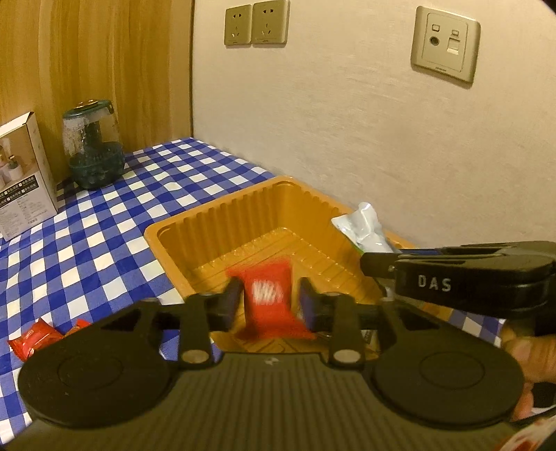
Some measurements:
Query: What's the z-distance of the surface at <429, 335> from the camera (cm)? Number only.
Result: 6.2
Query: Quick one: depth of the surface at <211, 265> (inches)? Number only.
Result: 11.9
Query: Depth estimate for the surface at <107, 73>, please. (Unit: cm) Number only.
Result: 41.4
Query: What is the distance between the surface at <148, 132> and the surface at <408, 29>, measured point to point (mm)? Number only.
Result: 585
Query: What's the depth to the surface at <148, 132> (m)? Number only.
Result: 0.567
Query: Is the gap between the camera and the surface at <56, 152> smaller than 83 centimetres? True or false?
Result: True.
